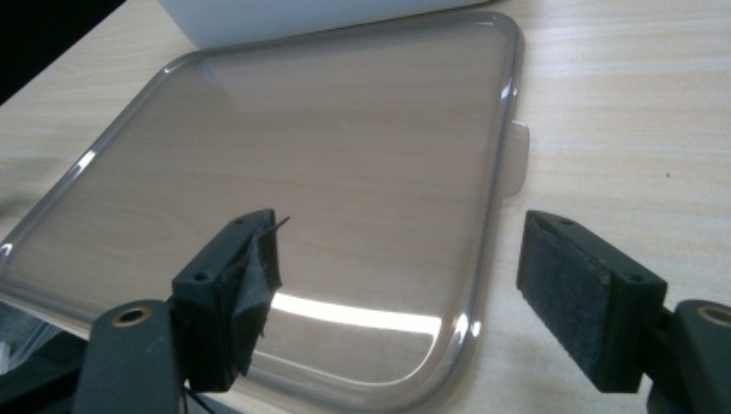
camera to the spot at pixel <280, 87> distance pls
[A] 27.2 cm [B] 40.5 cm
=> A
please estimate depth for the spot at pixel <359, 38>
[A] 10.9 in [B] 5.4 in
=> A
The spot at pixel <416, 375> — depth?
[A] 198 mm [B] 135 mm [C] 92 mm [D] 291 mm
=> B
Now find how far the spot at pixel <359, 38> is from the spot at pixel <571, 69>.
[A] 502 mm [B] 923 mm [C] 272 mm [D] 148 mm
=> D
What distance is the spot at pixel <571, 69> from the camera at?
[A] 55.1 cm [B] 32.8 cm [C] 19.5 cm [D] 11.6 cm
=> C
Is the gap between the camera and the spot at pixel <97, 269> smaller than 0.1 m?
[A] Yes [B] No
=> B
